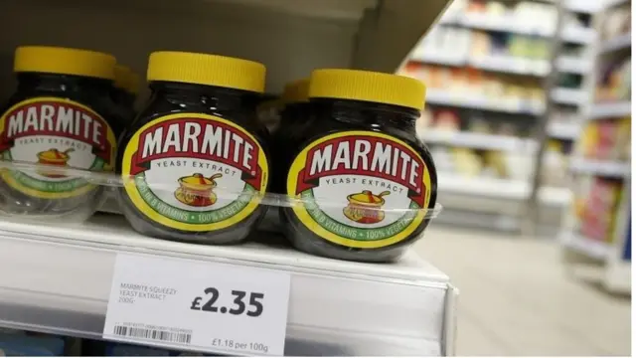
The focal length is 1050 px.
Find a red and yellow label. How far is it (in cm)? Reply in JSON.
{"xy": [360, 189], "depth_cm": 52.0}
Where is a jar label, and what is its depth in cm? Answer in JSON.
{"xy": [194, 172], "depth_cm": 51.2}
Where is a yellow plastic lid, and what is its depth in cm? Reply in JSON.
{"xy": [207, 70], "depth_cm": 51.0}
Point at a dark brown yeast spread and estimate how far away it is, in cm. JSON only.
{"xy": [361, 169], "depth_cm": 51.9}
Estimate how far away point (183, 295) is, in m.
0.48
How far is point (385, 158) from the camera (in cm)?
52.0
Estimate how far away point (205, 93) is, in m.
0.52
